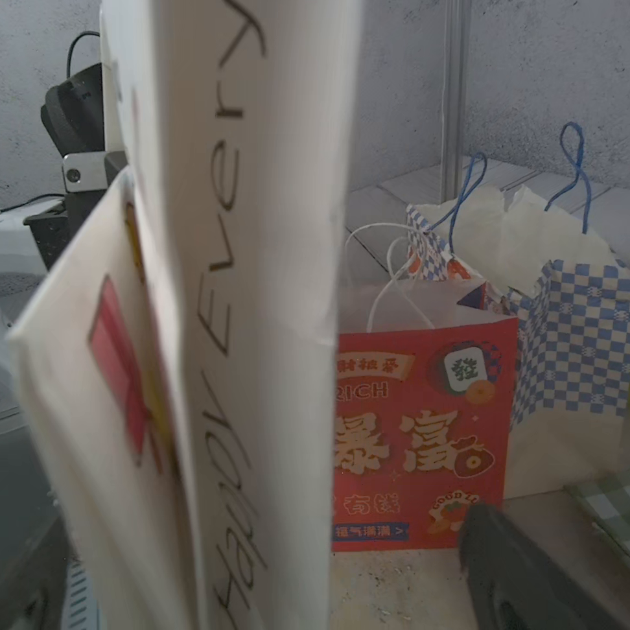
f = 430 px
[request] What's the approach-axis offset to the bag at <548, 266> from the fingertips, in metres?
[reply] ~0.329 metres
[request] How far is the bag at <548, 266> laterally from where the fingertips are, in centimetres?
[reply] 27.4 centimetres to the right
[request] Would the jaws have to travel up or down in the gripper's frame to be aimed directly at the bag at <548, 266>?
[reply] down
